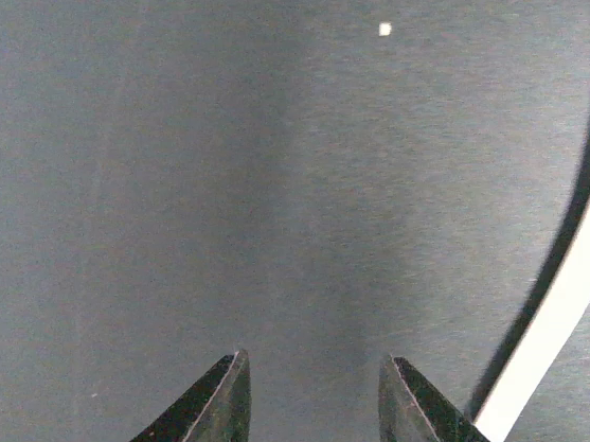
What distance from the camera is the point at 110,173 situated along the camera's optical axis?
12.5 cm

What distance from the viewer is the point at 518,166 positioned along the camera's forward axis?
0.09 m

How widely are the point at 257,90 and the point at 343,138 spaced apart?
2.5 cm

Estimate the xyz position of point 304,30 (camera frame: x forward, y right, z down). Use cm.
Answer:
(10.1, 0.2, -4.6)

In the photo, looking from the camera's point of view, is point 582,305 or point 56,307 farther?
point 56,307

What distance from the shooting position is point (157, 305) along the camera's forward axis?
129 millimetres

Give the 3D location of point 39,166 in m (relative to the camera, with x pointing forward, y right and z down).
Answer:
(0.132, -0.079, -0.017)

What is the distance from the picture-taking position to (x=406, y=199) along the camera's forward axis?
101 millimetres

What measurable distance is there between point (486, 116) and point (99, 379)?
0.471 ft

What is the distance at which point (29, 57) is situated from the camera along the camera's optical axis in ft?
0.41

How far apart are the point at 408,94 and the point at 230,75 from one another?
0.149 feet

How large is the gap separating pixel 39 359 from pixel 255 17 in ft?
0.44

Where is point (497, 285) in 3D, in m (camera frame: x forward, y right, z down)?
(0.098, 0.049, 0.016)

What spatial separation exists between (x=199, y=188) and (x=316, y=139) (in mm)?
36

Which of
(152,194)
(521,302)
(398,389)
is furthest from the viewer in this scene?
(152,194)

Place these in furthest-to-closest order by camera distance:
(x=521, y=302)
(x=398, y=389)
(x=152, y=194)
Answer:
(x=152, y=194) → (x=521, y=302) → (x=398, y=389)

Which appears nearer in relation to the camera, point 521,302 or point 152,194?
point 521,302

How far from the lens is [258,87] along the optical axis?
10.7cm

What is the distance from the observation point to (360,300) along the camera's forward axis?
109 millimetres

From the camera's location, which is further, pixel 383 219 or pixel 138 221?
pixel 138 221

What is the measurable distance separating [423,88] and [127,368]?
0.12m

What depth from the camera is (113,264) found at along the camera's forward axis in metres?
0.13

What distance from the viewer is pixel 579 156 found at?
88mm
